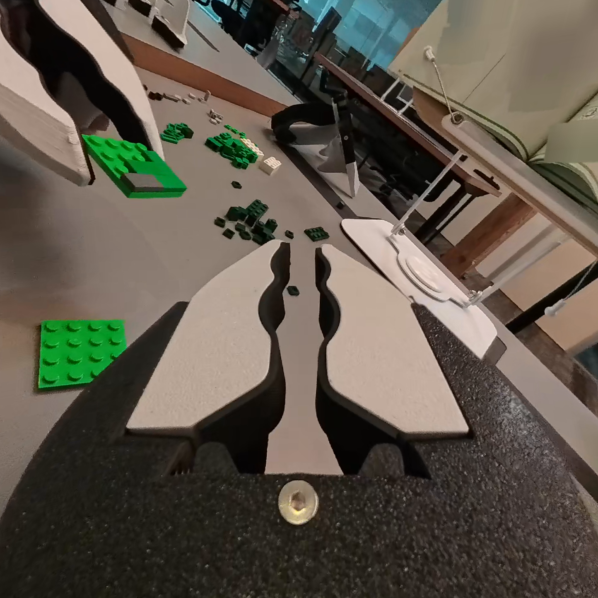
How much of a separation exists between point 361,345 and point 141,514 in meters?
0.053

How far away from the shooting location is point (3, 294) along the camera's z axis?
14.9cm

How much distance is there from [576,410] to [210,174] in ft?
1.696

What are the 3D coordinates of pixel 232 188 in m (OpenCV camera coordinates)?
(-0.067, -0.113, 0.327)

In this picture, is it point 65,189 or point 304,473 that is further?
point 65,189

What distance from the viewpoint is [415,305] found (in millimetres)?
95

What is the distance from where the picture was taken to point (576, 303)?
3.034 m

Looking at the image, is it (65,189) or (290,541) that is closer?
(290,541)

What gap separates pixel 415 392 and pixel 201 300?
0.060m

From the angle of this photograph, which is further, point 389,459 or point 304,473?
point 304,473

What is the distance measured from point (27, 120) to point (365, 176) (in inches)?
146.25

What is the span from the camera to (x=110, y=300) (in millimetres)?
176

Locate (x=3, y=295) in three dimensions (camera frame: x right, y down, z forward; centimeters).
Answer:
(-13.1, -0.3, 14.8)

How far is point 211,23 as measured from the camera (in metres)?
0.759

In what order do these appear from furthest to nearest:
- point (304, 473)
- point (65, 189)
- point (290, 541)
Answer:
1. point (65, 189)
2. point (304, 473)
3. point (290, 541)

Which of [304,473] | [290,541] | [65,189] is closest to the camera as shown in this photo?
[290,541]

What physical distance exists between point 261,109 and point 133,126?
1.561 ft

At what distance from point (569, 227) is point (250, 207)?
31.5 cm

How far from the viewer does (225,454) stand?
61 millimetres

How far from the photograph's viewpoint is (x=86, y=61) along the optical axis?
14.6 centimetres

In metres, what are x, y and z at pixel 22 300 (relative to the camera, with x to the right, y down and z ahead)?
(-0.125, 0.000, 0.151)

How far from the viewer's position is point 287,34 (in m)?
4.379

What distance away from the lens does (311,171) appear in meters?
0.501
